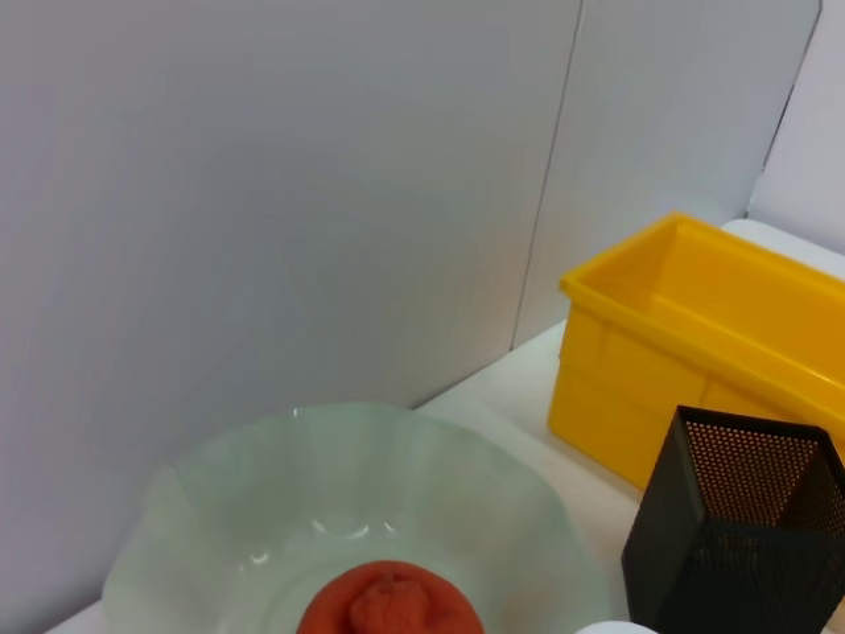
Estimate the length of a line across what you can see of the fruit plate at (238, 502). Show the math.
Real span ≈ 20.2 cm
Opposite edges: (141, 519), (567, 519)
Apparent span = 567 - 141 = 426 px
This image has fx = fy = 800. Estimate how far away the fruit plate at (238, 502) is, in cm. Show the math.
Depth = focal length * real span / apparent span = 800 * 20.2 / 426 = 37.9 cm
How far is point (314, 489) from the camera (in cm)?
43.7
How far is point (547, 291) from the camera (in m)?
0.607
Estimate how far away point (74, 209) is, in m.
0.302
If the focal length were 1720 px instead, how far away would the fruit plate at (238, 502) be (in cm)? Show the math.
Depth = focal length * real span / apparent span = 1720 * 20.2 / 426 = 81.6 cm
